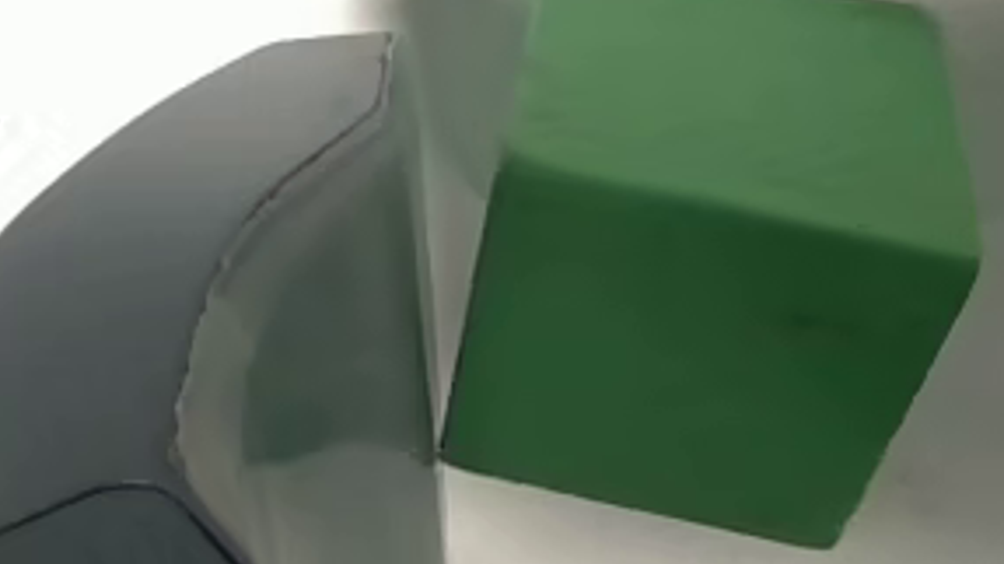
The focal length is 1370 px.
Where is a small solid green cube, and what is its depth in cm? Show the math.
Pixel: (725, 274)
Edges: (491, 195), (962, 300)
Apparent size = sqrt((962 - 491)**2 + (300 - 195)**2) = 483 px
Real size ~ 3.8 cm
Distance = focal length * real size / apparent size = 1370 * 3.8 / 483 = 10.8 cm
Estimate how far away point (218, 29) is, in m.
0.158
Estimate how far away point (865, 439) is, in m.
0.116
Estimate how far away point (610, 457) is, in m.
0.122
